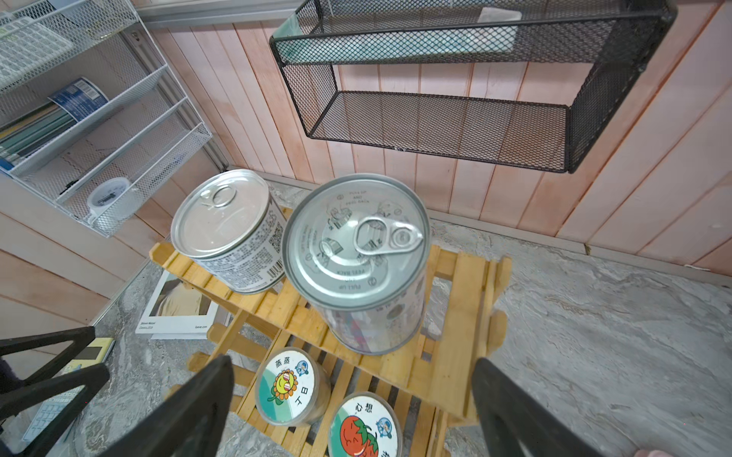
Question: how far forward must the claw go to be level with the pull-tab can at pixel <357, 232>
(in inches)
Answer: 1.9

Question: Is the sunflower lid at pixel <286, 386> further left than the gripper is?
Answer: Yes

Question: Along the gripper's pointing direction, how far is the fingertip plane from the sunflower lid at pixel <286, 386> (inches)?
Answer: 5.8

